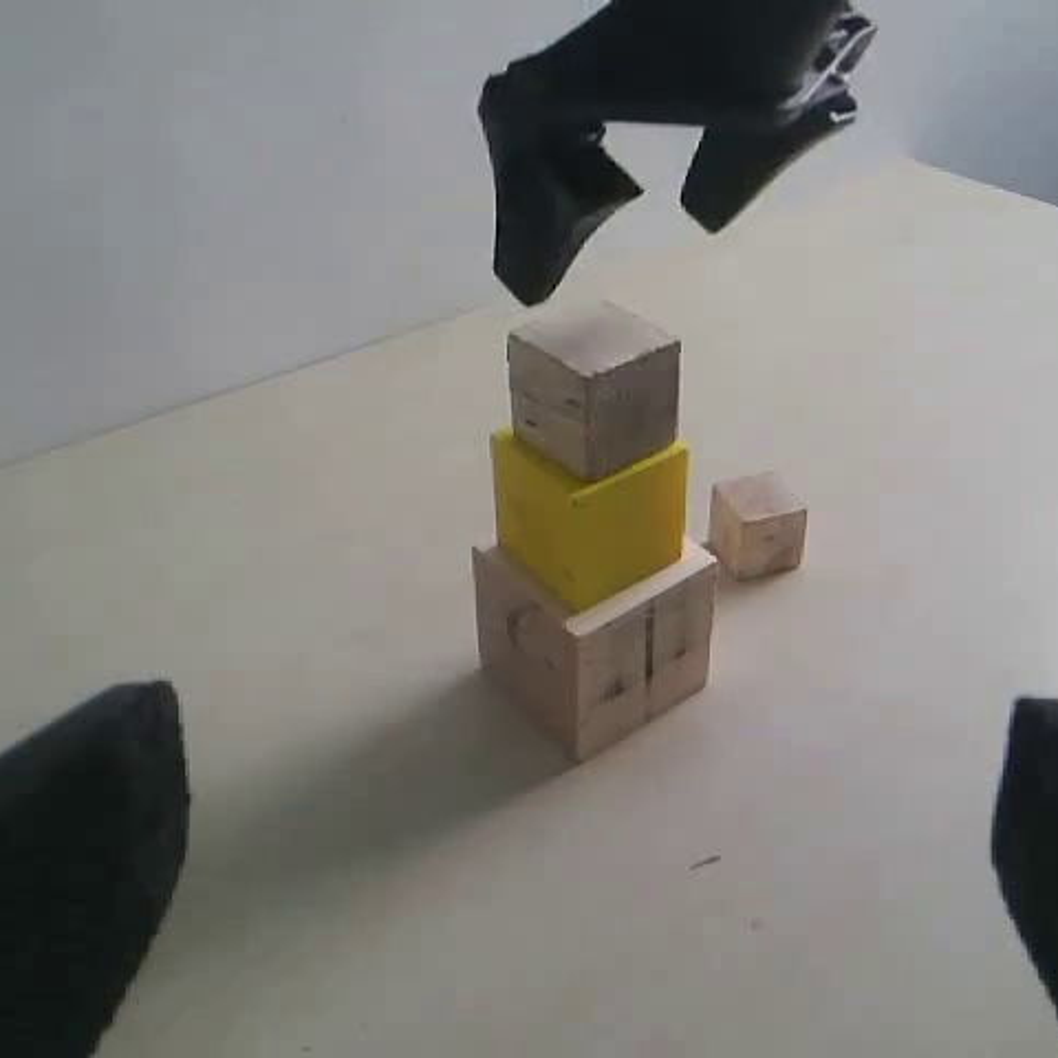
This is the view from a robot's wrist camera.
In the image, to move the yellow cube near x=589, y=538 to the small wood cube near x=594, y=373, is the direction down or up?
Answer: up
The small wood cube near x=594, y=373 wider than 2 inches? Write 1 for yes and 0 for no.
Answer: 1
